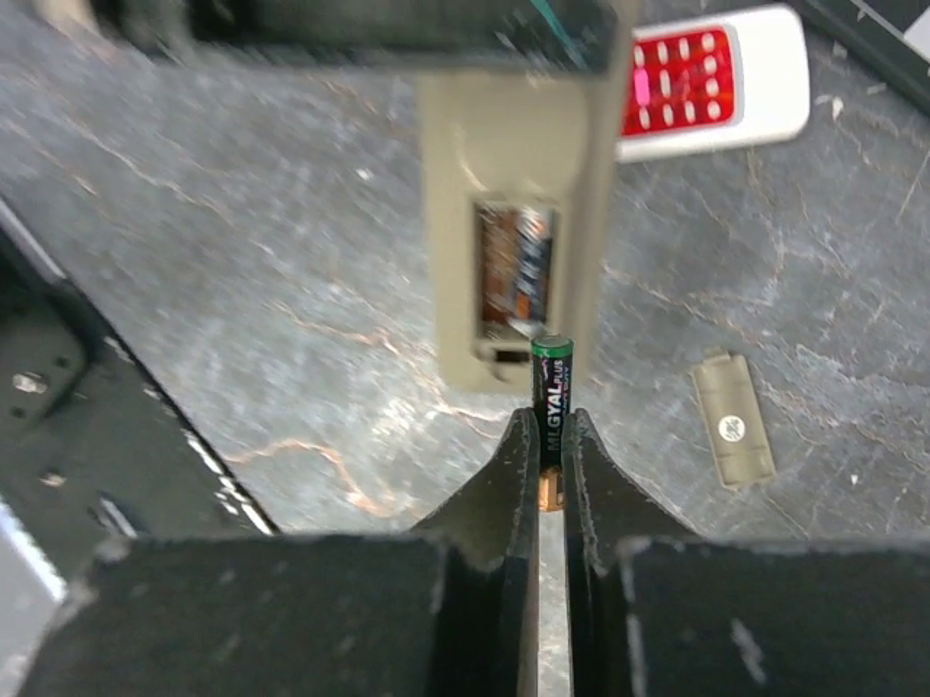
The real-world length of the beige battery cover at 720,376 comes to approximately 60 mm.
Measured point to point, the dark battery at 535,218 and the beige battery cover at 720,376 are 143 mm apart.
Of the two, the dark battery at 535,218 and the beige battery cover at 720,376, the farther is the beige battery cover.
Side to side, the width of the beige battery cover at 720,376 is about 24 mm.
